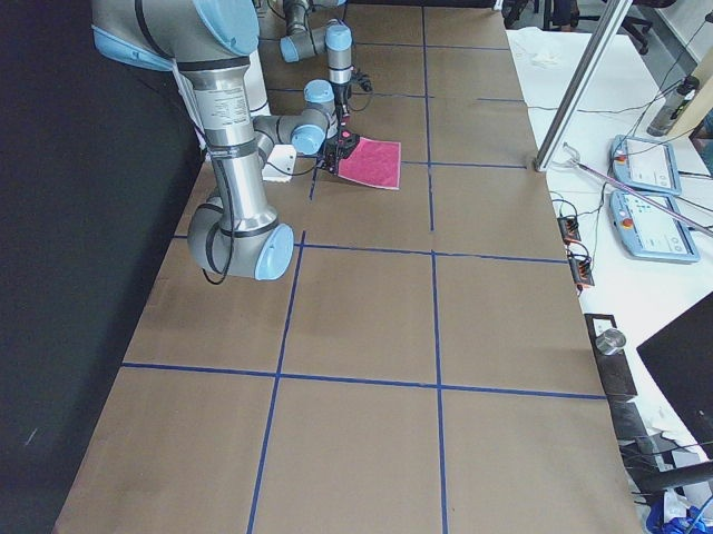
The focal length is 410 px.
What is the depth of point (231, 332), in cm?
108.7
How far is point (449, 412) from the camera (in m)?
0.970
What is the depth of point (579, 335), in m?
1.085
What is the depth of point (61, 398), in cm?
97.2
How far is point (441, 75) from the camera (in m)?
1.788
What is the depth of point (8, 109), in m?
0.726
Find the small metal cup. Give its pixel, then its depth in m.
(609, 342), 1.079 m
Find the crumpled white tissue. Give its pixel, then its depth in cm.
(543, 59), 203.8 cm
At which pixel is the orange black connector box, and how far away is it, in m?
(568, 226), 1.378 m
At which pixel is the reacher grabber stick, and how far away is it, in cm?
(575, 161), 159.4 cm
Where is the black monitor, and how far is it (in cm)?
(677, 358), 89.0 cm
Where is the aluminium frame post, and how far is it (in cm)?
(608, 17), 102.1 cm
